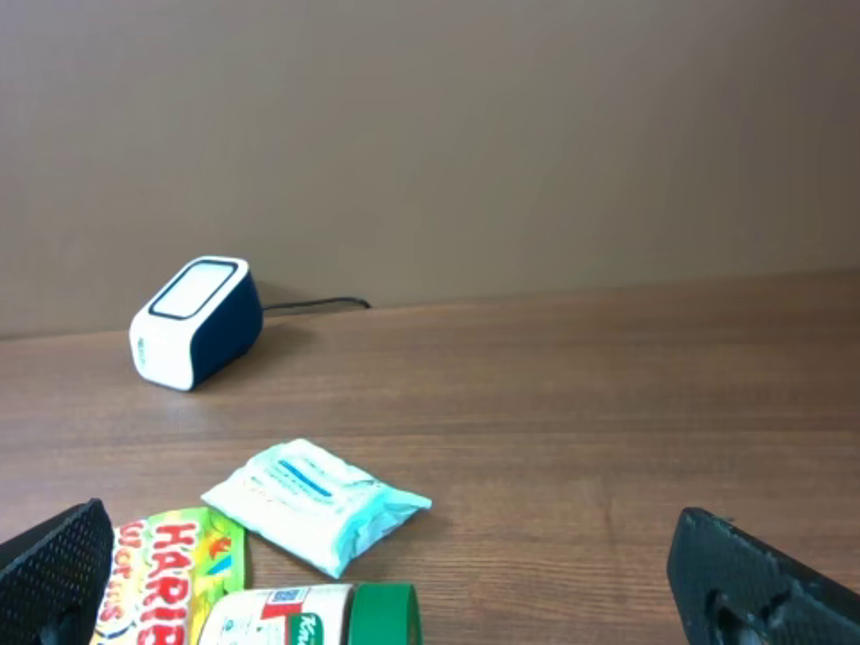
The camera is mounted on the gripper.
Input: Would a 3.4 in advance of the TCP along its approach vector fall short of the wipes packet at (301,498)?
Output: Yes.
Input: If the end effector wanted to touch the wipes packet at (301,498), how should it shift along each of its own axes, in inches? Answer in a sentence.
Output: In the gripper's frame, the offset from the fingertips to the wipes packet at (301,498) is 2.1 in to the left, 6.7 in down and 7.8 in forward.
